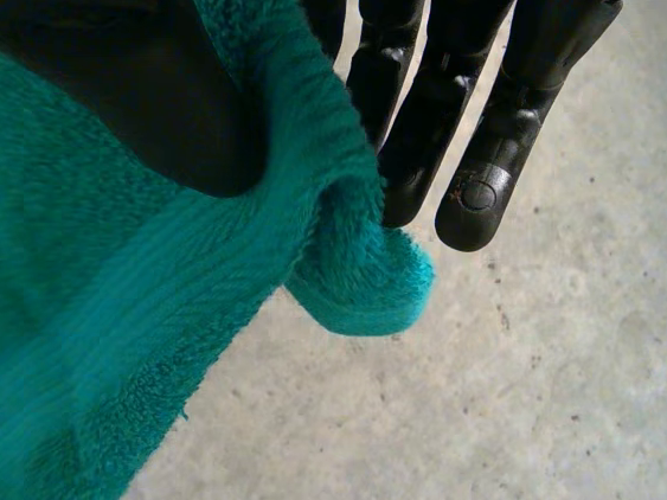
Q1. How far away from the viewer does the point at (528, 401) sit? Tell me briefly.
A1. It's 0.655m away.

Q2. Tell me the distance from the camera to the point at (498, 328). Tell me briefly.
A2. The depth is 0.662m.

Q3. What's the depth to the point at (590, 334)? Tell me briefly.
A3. Roughly 0.704m from the viewpoint.

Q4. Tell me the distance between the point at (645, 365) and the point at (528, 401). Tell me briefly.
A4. Somewhere around 0.218m.

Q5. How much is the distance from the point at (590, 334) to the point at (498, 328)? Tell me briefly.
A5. roughly 0.159m

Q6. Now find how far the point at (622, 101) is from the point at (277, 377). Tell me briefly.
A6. They're about 0.744m apart.

